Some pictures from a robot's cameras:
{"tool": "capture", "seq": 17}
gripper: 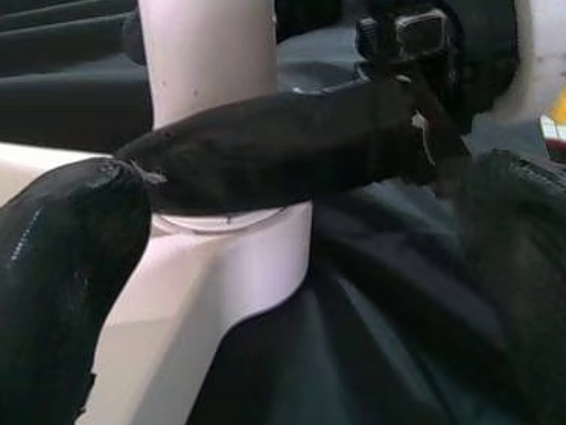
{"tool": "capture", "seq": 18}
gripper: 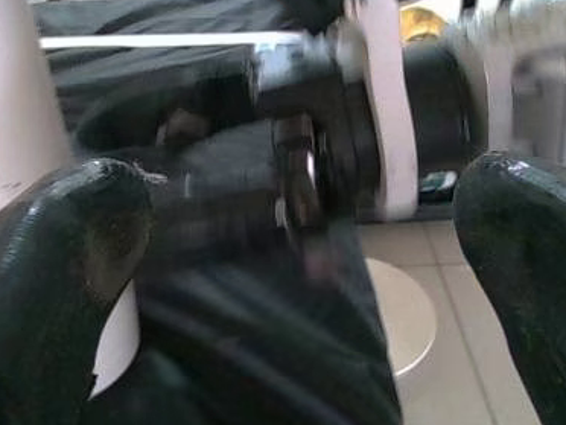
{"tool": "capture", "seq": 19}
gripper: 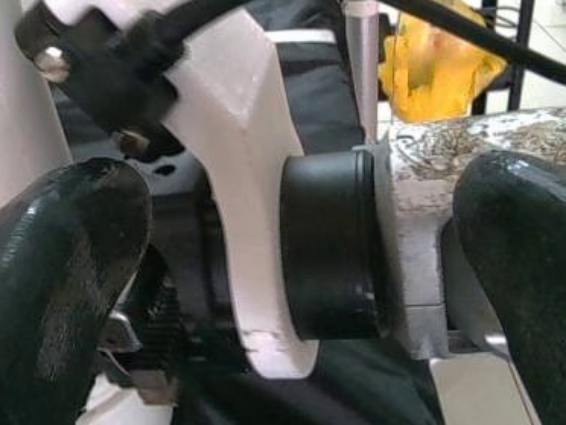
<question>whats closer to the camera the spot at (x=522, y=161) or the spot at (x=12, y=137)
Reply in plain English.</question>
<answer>Closer: the spot at (x=522, y=161)</answer>
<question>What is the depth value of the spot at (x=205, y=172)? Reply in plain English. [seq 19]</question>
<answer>Around 12.9 centimeters.</answer>
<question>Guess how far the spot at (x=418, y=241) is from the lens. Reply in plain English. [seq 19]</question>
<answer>It's 12.9 centimeters away.</answer>
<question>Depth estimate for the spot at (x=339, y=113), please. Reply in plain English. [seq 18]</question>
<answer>It's 18.3 centimeters away.</answer>
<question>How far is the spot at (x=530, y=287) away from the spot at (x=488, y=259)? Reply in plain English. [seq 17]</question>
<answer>Roughly 1.3 centimeters in a straight line.</answer>
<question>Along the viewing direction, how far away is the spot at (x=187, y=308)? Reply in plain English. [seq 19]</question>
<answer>Approximately 13.7 centimeters.</answer>
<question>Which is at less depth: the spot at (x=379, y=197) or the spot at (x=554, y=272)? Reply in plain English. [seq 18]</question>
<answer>Pretty sure it's the spot at (x=554, y=272).</answer>
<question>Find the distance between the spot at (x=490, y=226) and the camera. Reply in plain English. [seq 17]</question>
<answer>It's about 8.9 centimeters away.</answer>
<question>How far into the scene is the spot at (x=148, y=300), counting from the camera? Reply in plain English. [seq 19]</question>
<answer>13.4 centimeters.</answer>
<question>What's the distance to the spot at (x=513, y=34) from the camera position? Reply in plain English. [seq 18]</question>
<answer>That's 18.9 centimeters.</answer>
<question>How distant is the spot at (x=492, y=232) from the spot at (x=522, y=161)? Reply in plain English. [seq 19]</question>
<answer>About 1.2 centimeters, straight-line.</answer>
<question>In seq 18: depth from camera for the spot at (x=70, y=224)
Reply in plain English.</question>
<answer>The spot at (x=70, y=224) sits about 7.5 centimeters away.</answer>
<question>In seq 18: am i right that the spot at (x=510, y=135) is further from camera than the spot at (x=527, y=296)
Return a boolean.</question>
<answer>True</answer>
